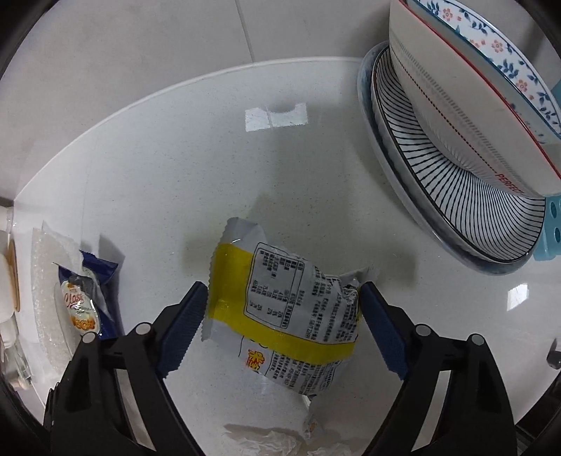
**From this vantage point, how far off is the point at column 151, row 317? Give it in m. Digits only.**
0.13

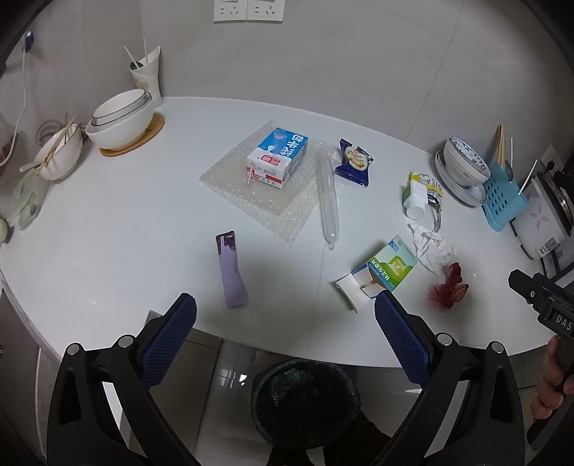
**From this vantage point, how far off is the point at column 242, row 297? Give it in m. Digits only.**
0.26

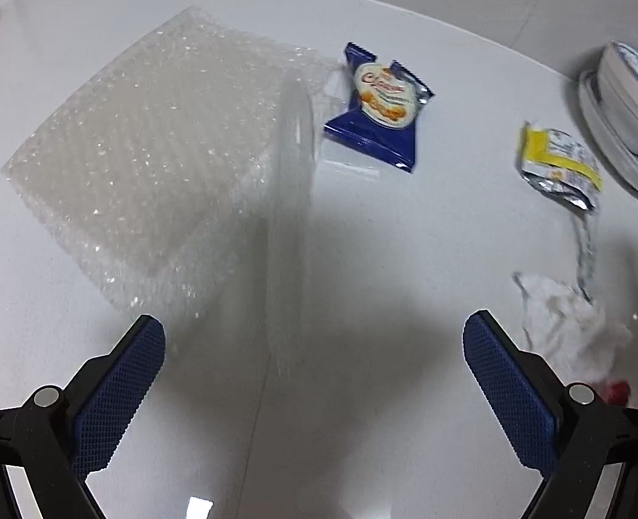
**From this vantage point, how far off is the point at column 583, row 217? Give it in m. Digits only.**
0.27

